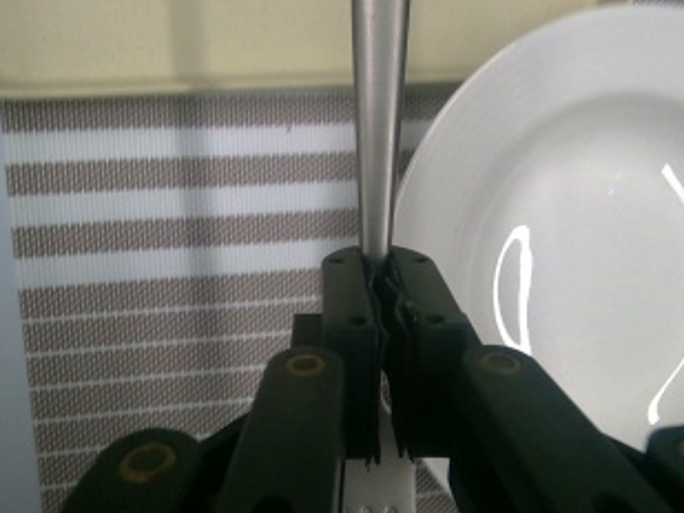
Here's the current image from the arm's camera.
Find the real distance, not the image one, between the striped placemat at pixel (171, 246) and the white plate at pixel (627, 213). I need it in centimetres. 18.8 centimetres.
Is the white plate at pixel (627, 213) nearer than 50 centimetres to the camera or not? Yes.
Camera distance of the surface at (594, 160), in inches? 7.8 inches.
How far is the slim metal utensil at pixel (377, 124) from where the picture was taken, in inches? 3.3 inches.
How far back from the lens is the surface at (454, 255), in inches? 7.0 inches.
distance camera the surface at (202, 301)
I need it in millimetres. 184 millimetres.
